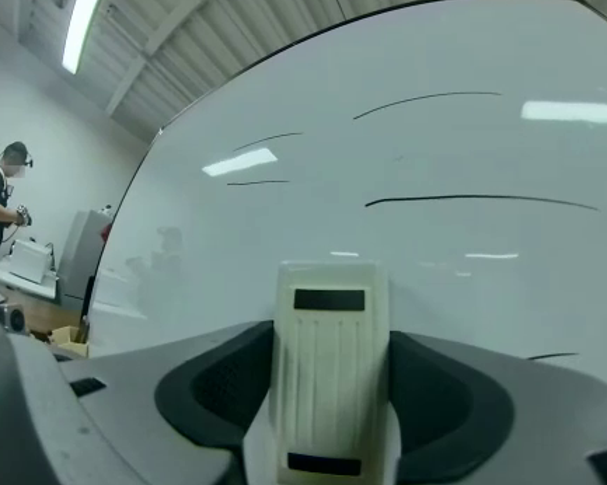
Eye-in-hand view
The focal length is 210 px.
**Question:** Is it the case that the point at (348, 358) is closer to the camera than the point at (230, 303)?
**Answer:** Yes

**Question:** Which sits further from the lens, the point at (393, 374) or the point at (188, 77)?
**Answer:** The point at (188, 77)

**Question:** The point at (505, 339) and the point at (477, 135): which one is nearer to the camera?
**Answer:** The point at (505, 339)

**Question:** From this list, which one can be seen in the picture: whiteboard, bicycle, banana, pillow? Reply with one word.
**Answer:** Whiteboard

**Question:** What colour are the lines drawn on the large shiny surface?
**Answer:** Black

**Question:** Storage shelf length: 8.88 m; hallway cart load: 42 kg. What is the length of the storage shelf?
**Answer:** 8.88 m

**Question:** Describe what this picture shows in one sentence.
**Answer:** A gripper holds a cream block with dark patches in front of a large whiteboard marked with a few black lines, while a person stands at a table on the left.

